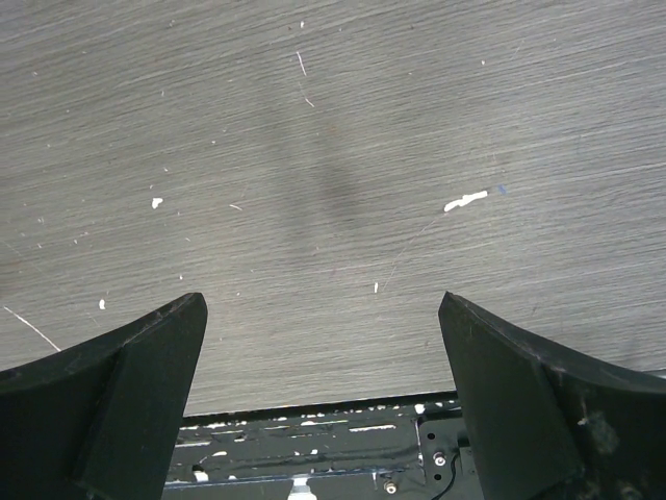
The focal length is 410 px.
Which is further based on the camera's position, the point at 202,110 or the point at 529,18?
the point at 202,110

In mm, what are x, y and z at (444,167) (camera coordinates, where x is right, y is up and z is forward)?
(83, 62, 288)

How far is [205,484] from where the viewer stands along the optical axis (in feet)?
1.25

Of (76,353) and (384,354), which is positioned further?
(384,354)

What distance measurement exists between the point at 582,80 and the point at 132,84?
314 millimetres

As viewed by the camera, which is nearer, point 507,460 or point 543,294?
point 507,460

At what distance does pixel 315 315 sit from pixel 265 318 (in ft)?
0.14

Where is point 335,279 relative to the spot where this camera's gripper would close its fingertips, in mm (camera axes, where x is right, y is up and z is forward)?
(9, -2, 169)

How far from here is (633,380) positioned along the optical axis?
0.07 meters

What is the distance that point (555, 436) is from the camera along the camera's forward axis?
7.5cm

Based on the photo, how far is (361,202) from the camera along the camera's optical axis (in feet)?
0.99

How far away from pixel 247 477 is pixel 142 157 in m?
0.29

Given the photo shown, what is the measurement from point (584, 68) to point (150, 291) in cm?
35.8

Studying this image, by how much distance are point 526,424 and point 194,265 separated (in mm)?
288

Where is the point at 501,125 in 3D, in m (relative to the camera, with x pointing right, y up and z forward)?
(0.118, 0.088, 0.276)

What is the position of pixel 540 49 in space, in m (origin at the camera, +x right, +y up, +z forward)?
(0.138, 0.133, 0.262)

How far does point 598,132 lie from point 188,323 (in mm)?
284

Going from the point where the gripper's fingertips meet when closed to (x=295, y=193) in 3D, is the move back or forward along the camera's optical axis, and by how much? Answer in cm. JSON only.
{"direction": "forward", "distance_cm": 15.6}

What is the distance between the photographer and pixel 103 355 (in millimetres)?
87

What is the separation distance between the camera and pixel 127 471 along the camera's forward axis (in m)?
0.09

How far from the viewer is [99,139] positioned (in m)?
0.32

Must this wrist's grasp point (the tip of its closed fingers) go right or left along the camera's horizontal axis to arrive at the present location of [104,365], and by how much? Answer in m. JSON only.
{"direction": "left", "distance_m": 0.044}

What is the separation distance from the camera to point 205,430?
36.8 centimetres

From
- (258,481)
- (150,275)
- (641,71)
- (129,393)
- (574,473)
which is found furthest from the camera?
(258,481)

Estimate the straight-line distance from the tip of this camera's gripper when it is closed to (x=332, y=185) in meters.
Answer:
0.17

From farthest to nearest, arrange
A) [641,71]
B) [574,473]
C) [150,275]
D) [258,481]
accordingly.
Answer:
[258,481], [150,275], [641,71], [574,473]

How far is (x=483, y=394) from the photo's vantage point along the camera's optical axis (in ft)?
0.36
